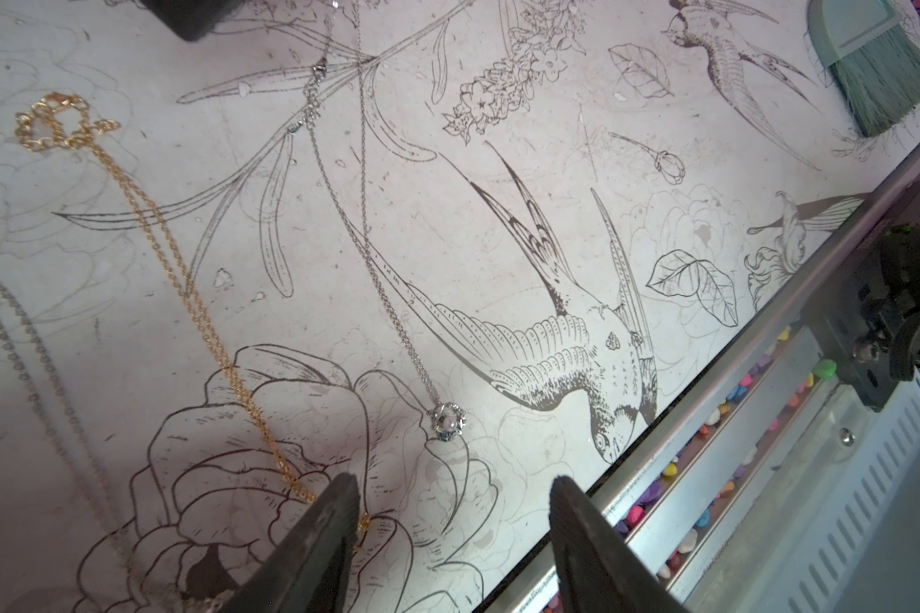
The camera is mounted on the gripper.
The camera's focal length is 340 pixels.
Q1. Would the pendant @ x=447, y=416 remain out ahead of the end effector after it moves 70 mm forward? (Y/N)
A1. N

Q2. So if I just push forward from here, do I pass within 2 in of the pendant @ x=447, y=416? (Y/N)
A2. Y

